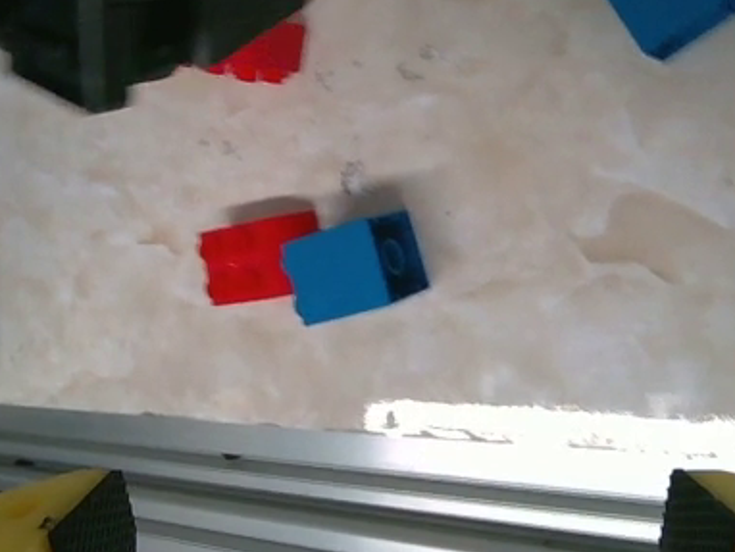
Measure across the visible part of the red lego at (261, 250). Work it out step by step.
Actual span ≈ 3.0 cm
Opposite edges: (256, 222), (270, 297)
Apparent span = sqrt((270 - 256)^2 + (297 - 222)^2) = 76 px
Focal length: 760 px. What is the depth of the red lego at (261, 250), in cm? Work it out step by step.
Distance from the camera = focal length * actual span / apparent span = 760 * 3.0 / 76 = 30.0 cm
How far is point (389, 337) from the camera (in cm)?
29.6
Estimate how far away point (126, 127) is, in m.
0.35
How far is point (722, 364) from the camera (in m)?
0.24
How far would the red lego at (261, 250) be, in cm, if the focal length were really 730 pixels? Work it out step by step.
Distance from the camera = focal length * actual span / apparent span = 730 * 3.0 / 76 = 28.8 cm
